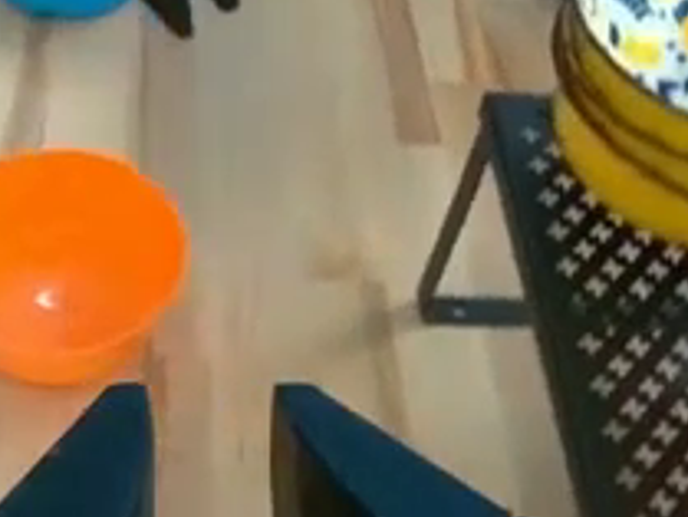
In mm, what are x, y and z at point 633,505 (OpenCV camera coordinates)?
(83, 73, 338)

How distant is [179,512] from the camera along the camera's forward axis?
1.474 feet

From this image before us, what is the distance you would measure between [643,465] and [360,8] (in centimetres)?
40.4

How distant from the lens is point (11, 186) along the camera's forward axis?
0.494 meters

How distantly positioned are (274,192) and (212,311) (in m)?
0.086

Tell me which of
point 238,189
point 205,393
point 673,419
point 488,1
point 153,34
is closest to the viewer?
point 673,419

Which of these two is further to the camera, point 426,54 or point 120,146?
point 426,54

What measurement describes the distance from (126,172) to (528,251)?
200 millimetres

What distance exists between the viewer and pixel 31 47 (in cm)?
60.9

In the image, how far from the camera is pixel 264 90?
62.0 cm

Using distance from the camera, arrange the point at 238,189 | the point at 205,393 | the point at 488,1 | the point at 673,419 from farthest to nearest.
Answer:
the point at 488,1
the point at 238,189
the point at 205,393
the point at 673,419

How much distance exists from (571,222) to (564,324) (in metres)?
0.046

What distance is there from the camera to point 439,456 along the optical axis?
0.492 metres

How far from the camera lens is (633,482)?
0.343 metres

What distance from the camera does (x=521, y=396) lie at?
520mm

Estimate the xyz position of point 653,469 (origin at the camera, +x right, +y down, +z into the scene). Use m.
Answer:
(0.091, 0.064, 0.347)

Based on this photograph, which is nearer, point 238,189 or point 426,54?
point 238,189

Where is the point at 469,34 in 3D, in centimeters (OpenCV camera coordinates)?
(7.2, -13.6, 67.8)

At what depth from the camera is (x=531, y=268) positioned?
392 millimetres

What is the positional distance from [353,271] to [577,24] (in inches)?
8.78

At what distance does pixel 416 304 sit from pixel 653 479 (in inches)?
8.30

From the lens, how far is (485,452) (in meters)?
0.498
